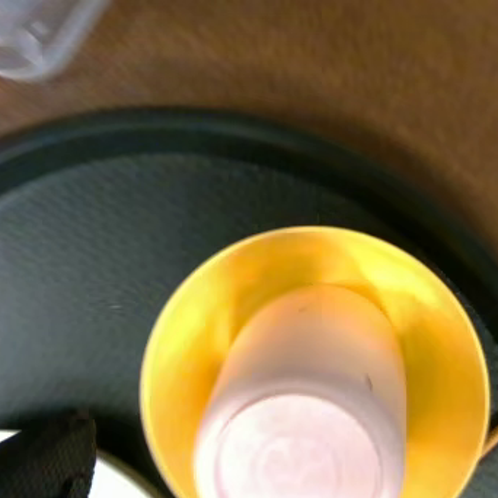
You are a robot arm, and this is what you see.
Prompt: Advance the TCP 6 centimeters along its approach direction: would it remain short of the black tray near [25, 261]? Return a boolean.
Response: True

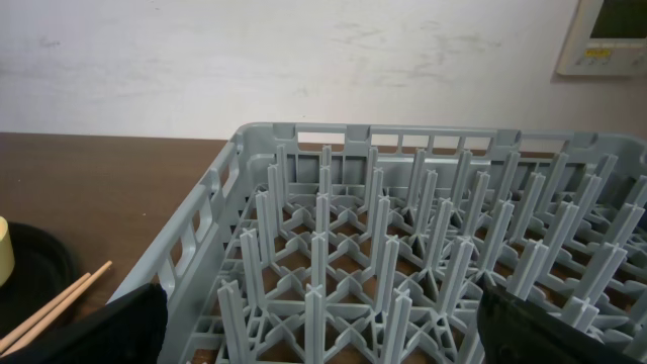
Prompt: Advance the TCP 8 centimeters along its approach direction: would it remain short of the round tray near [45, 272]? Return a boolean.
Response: True

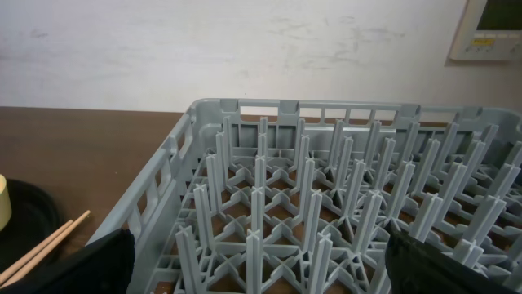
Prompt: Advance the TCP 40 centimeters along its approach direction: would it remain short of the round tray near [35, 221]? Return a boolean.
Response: False

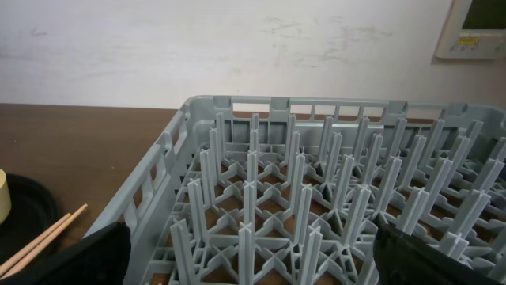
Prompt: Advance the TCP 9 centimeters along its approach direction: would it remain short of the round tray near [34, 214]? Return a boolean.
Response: True

